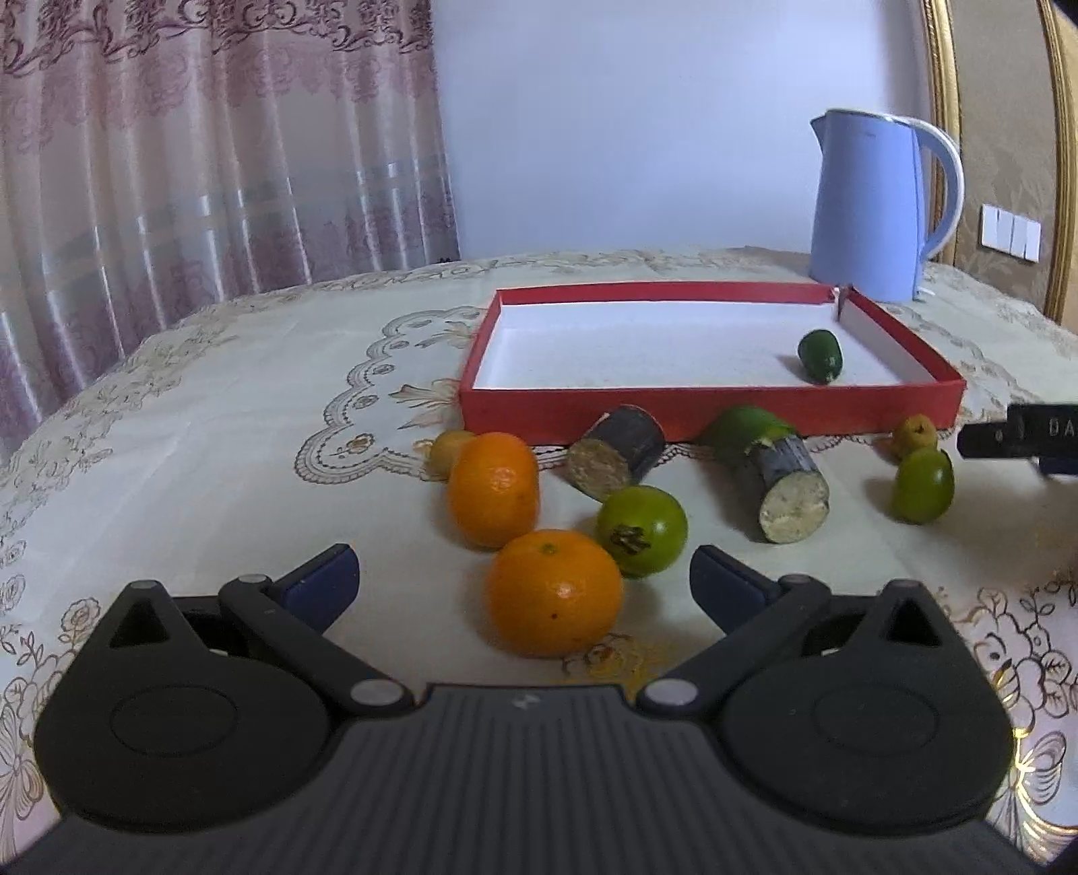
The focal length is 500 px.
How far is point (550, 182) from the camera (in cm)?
115.9
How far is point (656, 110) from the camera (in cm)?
96.9
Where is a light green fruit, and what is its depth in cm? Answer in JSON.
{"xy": [924, 485], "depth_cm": 17.1}
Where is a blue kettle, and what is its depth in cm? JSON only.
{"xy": [870, 202], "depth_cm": 42.9}
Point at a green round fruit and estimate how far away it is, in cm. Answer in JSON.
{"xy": [642, 530], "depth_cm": 16.6}
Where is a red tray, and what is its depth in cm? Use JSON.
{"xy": [708, 412], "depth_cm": 23.9}
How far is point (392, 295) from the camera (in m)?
0.55
